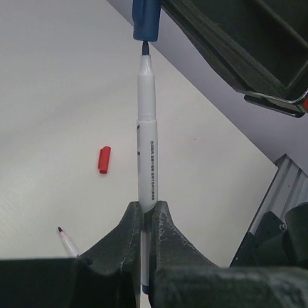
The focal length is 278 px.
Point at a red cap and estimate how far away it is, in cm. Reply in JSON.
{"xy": [104, 159], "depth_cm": 38.1}
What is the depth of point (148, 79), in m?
0.119
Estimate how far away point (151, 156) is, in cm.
12.8
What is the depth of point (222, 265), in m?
0.392
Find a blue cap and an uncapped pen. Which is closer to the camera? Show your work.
Blue cap: at (146, 12), depth ≈ 11.7 cm
Uncapped pen: at (69, 242), depth ≈ 30.3 cm
Comparison: 11.7 < 30.3
Answer: blue cap
